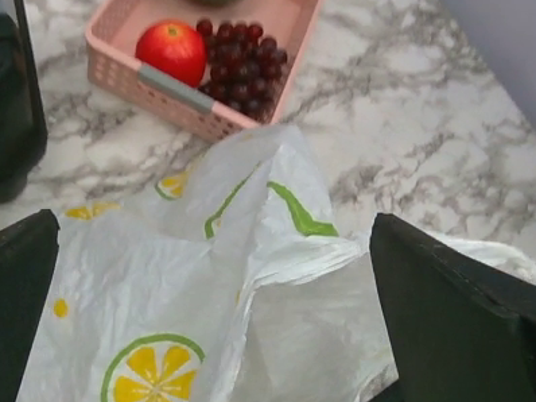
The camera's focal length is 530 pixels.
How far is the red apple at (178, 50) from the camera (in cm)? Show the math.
Real size ≈ 7.1 cm
Endpoints: (144, 32), (205, 64)
Size in pixels = √((205 - 144)² + (64 - 32)²) = 69 px
Distance from the camera = focal length × real size / size in pixels = 530 × 7.1 / 69 = 54.5 cm
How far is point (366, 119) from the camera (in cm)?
68.9
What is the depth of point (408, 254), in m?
0.123
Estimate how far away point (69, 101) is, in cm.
56.4
